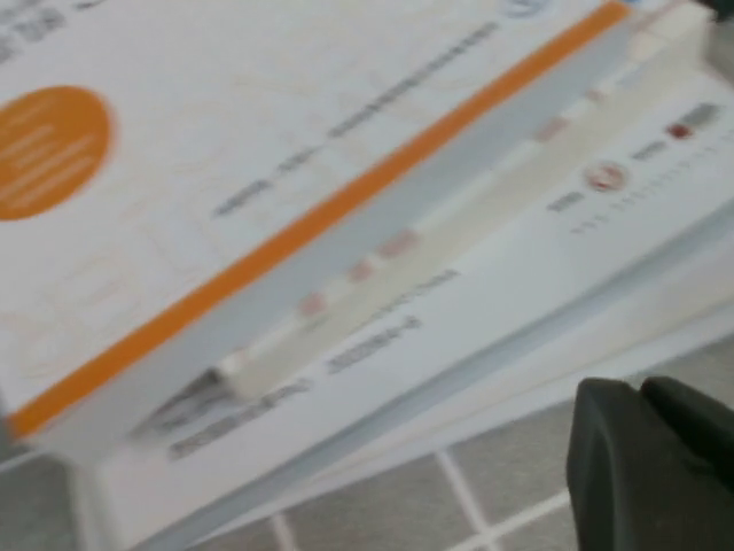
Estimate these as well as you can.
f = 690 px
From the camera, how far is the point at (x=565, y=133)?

Approximately 0.194 m

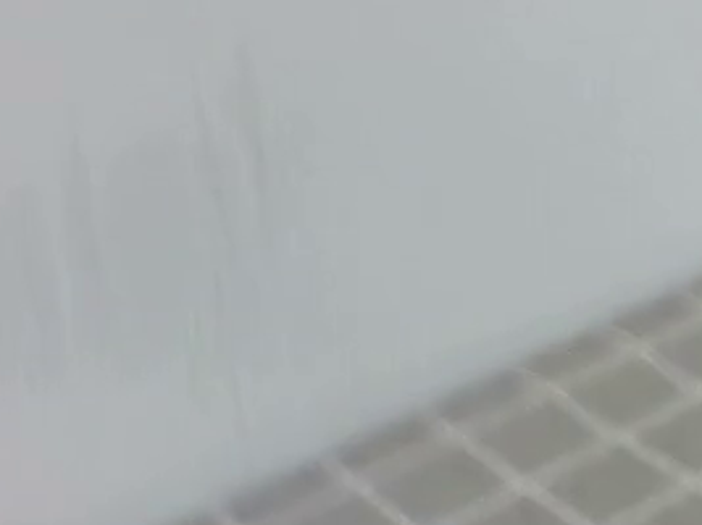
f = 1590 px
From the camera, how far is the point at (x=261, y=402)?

Approximately 0.560 m

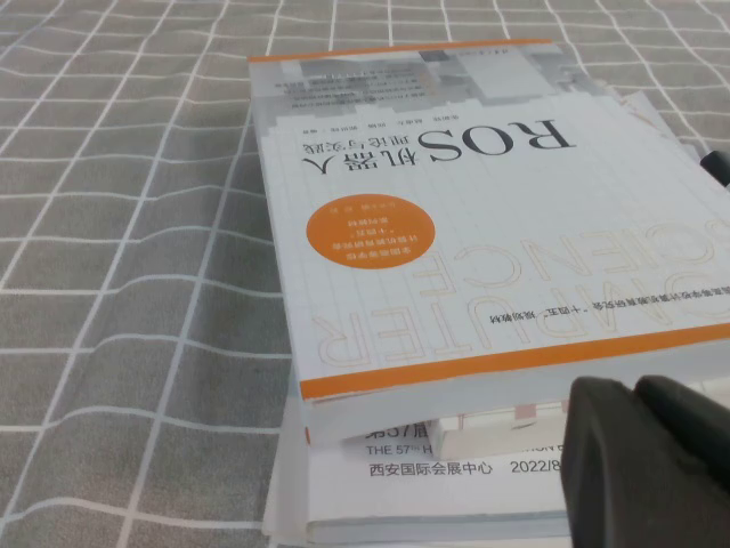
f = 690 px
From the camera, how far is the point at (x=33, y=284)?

Approximately 0.334 m

